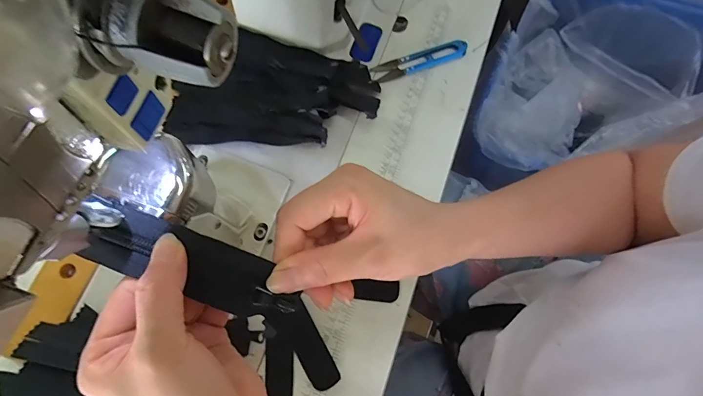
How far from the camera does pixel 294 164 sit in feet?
1.330

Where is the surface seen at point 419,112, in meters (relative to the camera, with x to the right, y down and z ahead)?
(0.076, -0.096, 0.427)

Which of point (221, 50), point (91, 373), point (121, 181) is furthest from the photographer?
point (121, 181)

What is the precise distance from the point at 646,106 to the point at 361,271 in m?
0.787

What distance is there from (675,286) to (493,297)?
0.912ft

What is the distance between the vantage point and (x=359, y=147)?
414 millimetres

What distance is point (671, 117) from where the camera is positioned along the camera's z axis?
0.419 metres

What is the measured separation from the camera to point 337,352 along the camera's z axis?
352 millimetres

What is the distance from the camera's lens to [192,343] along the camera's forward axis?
181mm

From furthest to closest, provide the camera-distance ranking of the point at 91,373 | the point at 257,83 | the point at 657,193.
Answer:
1. the point at 257,83
2. the point at 657,193
3. the point at 91,373

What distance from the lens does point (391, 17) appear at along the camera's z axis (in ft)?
1.541

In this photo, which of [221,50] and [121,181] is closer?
[221,50]

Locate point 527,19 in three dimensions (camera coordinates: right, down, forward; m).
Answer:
(0.341, -0.346, 0.736)

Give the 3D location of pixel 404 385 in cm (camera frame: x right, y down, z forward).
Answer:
(7.1, 25.1, 50.7)

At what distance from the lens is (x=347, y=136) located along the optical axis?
1.373 feet

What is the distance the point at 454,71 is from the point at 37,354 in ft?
1.608

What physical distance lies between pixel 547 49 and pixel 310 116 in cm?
51.7

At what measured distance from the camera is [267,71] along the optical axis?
1.345 feet

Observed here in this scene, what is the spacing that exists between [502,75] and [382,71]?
0.996 ft

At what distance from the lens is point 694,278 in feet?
0.671

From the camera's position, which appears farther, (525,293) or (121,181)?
(525,293)

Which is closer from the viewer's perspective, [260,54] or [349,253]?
[349,253]

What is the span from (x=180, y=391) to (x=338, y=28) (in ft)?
1.196
